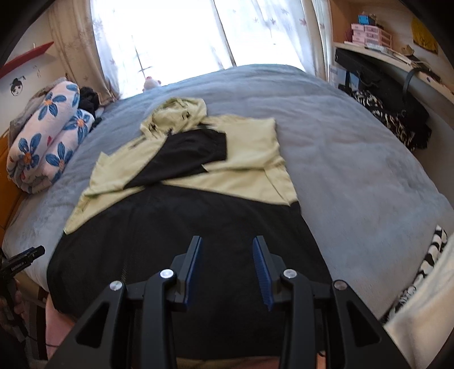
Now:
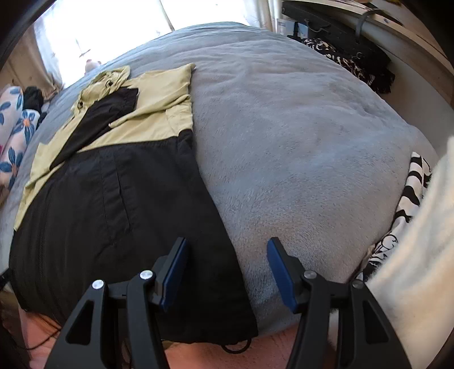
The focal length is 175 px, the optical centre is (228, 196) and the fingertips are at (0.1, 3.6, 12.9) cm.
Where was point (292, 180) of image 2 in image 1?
[367, 252]
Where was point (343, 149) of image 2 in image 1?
[394, 228]
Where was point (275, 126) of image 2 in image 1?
[354, 206]
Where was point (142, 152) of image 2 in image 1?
[256, 211]
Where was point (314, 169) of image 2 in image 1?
[378, 245]
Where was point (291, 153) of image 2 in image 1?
[365, 230]
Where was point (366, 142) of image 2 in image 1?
[408, 222]
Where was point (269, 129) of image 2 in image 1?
[351, 208]
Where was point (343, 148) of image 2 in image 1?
[394, 227]
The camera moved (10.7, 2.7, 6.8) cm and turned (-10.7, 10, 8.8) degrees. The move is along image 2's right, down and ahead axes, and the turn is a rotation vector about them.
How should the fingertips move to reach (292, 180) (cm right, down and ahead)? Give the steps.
Same point in image 1: (367, 252)
Lens distortion: too large to triangulate
Estimated depth ≈ 14.7 cm
Right of the camera ≈ 5.7 cm
Down from the camera ≈ -1.4 cm
Offset = (right, down, depth) − fingertips = (5.7, -1.4, 14.7) − (0.1, 3.6, 12.9) = (5.6, -5.0, 1.8) cm
Between the fingers? no
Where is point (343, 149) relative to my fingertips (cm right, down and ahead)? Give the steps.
Same point in image 1: (394, 228)
Lens distortion: too large to triangulate
Estimated depth ≈ 15.6 cm
Right of the camera ≈ 12.7 cm
Down from the camera ≈ -5.2 cm
Offset = (right, down, depth) − fingertips = (12.7, -5.2, 15.6) − (0.1, 3.6, 12.9) = (12.6, -8.8, 2.7) cm
Between the fingers? no
